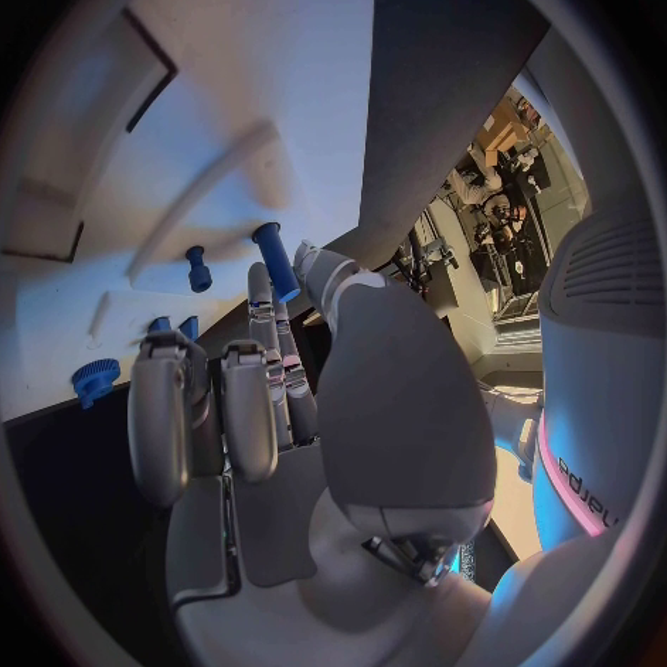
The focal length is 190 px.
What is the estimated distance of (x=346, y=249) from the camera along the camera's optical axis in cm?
28.6

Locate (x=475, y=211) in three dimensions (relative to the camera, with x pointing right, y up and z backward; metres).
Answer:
(1.948, 1.327, -1.999)

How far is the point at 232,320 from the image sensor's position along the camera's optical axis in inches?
10.54

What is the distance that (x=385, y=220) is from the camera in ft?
0.844

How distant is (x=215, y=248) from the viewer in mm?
102

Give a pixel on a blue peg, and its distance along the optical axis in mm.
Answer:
[274, 258], 111 mm

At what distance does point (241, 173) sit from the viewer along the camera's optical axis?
69 mm

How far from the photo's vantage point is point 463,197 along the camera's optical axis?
5.754 feet

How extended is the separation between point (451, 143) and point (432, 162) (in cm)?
2.7

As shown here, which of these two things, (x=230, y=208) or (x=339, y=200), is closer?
(x=230, y=208)

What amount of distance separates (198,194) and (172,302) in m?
0.089

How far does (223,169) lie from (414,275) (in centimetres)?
80.8

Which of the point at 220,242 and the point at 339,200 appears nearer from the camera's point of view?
the point at 220,242

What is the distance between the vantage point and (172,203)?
0.059 m

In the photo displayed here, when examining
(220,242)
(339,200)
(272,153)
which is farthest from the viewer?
(339,200)

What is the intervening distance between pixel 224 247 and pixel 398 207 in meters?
0.227

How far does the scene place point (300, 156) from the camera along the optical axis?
0.085 metres

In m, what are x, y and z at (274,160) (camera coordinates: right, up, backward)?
(-0.028, 0.068, -0.076)
